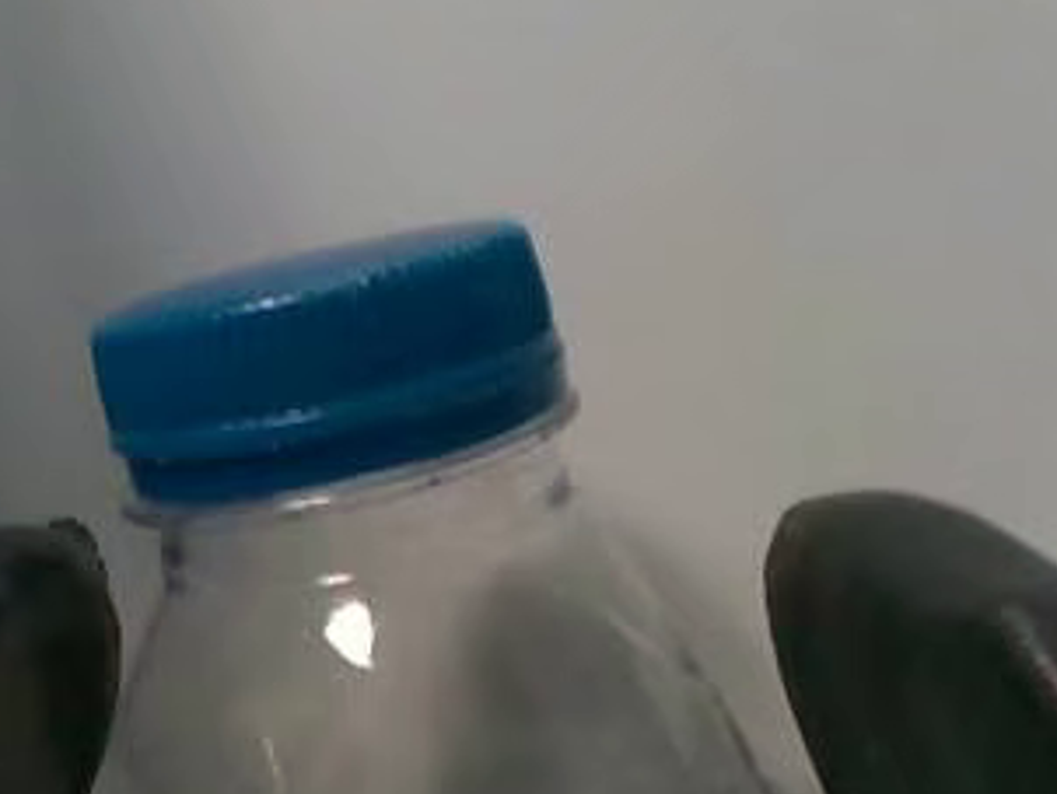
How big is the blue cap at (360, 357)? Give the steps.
Actual size ~ 2.9 cm
Opposite edges: (108, 416), (551, 313)
Size in the image = sqrt((551 - 108)**2 + (416 - 313)**2) = 455 px
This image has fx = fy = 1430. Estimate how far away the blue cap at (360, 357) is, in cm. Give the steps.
Depth = focal length * actual size / size in the image = 1430 * 2.9 / 455 = 9.1 cm
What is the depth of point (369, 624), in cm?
9.3
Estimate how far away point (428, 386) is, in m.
0.089
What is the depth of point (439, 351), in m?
0.088
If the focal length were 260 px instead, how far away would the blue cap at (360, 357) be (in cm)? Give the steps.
Depth = focal length * actual size / size in the image = 260 * 2.9 / 455 = 1.7 cm
